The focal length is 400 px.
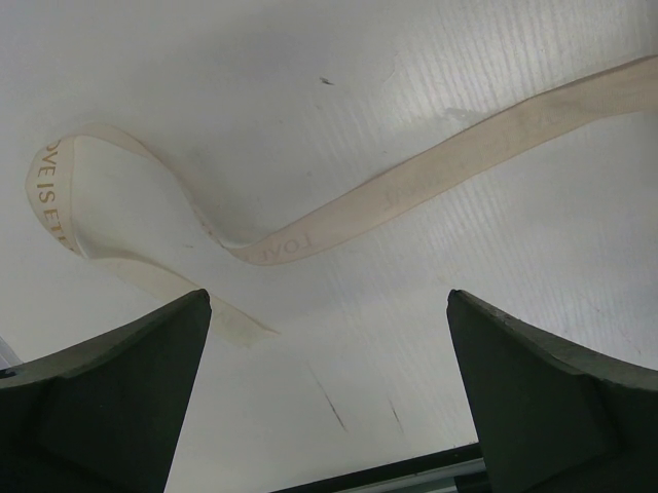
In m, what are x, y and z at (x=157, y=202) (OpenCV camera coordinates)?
(-0.105, -0.030, 0.243)

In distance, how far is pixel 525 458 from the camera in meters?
0.090

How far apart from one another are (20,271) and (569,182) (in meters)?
0.349

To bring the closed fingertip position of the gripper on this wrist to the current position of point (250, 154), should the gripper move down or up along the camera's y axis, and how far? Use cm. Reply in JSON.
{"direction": "up", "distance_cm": 7.3}

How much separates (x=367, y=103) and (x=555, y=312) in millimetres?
173

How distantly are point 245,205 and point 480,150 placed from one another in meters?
0.136

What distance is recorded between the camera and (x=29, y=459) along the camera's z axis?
64 mm

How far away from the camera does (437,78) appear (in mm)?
205

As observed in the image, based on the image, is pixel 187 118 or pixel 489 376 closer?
pixel 489 376

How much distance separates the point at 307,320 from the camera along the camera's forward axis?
0.876ft

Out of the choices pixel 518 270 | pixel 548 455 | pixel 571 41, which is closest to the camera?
pixel 548 455

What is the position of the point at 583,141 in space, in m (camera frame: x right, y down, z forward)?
(0.133, -0.059, 0.211)

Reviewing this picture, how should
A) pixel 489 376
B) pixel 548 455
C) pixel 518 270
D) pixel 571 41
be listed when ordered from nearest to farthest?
1. pixel 548 455
2. pixel 489 376
3. pixel 571 41
4. pixel 518 270

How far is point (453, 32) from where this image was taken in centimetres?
19.6

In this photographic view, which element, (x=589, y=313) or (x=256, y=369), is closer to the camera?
(x=589, y=313)

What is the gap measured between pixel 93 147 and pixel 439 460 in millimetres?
322

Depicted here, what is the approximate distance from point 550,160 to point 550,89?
36mm

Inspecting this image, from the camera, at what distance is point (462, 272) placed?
0.804ft

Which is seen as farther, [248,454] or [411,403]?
[248,454]

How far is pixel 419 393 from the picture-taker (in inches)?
11.17

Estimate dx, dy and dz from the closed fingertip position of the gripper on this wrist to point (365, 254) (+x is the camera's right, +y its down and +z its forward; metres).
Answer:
(0.023, -0.016, 0.096)

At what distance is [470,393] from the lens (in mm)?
125

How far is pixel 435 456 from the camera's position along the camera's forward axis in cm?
30.6

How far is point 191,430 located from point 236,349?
9.2 centimetres

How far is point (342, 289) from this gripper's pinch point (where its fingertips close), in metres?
0.107

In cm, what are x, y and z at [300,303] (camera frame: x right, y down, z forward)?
(-2.0, 3.3, 26.2)

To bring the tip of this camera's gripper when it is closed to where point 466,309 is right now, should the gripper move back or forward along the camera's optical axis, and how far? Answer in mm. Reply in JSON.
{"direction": "back", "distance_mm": 21}
